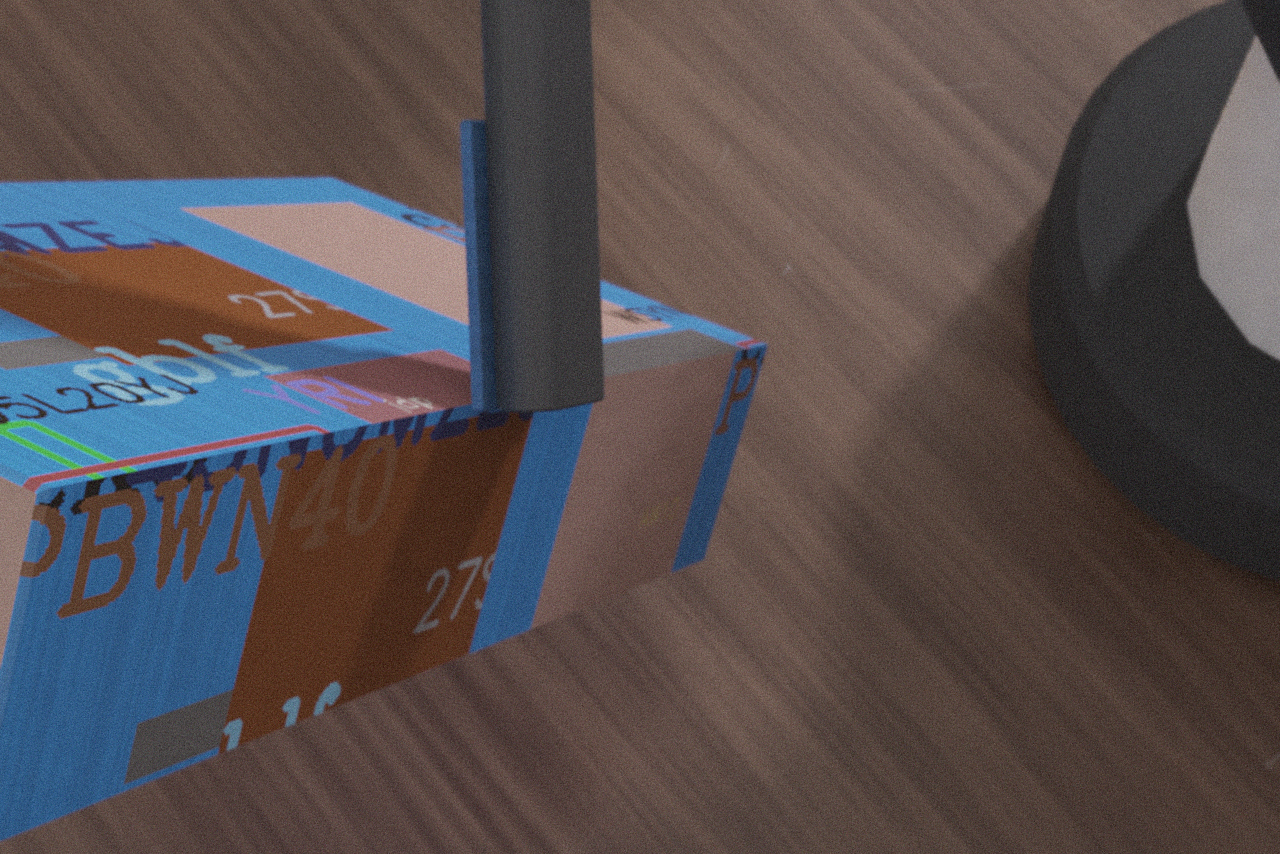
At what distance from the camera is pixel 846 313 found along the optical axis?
419mm

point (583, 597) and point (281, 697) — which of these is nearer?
point (281, 697)

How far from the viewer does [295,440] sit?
22.3cm

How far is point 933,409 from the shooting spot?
0.410m

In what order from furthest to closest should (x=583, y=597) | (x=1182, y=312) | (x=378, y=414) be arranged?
(x=1182, y=312), (x=583, y=597), (x=378, y=414)

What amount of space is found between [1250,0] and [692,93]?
14.8cm

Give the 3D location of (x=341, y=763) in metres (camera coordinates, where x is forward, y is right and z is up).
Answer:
(0.380, -0.054, -0.061)

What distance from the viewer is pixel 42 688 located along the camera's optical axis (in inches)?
7.87

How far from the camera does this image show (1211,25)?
40.6 cm

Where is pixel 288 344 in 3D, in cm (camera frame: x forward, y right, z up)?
(25.8, -4.3, 1.0)

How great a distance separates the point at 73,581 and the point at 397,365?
72 millimetres

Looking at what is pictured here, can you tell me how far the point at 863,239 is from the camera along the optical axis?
1.399 feet

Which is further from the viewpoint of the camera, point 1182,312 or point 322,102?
point 322,102

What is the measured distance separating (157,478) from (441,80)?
0.252 metres

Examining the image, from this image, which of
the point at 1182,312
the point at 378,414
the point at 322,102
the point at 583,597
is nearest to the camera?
the point at 378,414

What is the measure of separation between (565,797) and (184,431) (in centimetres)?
17.8

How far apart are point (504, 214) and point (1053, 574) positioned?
0.593 ft

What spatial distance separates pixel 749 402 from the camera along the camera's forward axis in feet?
1.104

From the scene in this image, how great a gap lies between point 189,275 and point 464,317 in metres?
0.040

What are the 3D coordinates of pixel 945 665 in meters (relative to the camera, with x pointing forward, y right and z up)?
(0.387, 0.056, -0.044)

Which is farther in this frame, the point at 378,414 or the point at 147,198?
the point at 147,198

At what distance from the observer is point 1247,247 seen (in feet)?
1.188

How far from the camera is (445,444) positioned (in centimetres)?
25.3
